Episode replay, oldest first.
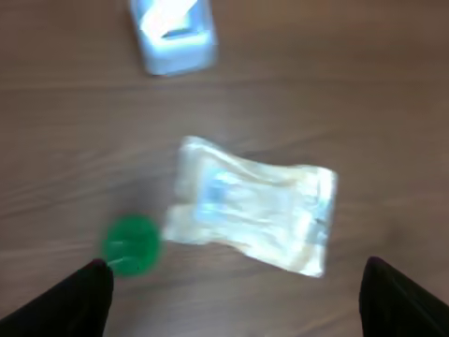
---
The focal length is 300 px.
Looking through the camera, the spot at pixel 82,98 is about 16.8 inches away.
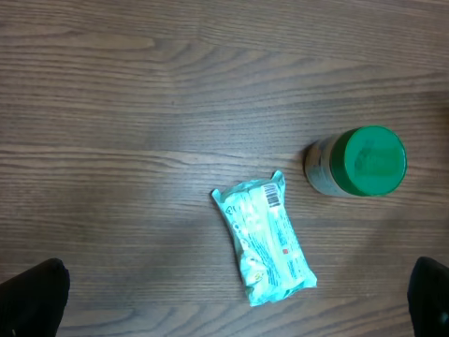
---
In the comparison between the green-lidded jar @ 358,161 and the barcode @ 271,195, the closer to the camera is the green-lidded jar.
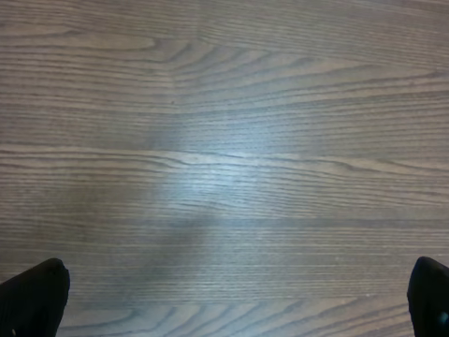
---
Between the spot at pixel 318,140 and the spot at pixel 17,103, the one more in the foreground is the spot at pixel 17,103.
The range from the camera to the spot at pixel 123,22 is 12.8 inches.
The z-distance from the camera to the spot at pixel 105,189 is 12.3 inches.
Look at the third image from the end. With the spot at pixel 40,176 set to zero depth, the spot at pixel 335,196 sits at 3.4 inches.
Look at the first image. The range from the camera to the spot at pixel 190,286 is 16.6 inches.
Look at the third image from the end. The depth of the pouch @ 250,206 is 17.6 inches.
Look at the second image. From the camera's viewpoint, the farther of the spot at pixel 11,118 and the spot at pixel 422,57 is the spot at pixel 422,57.
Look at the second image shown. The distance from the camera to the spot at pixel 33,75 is 12.1 inches.
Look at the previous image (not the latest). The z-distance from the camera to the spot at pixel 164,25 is 13.1 inches.
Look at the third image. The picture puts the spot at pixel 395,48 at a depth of 15.1 inches.
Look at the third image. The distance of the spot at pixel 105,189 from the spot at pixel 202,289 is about 5.7 inches.
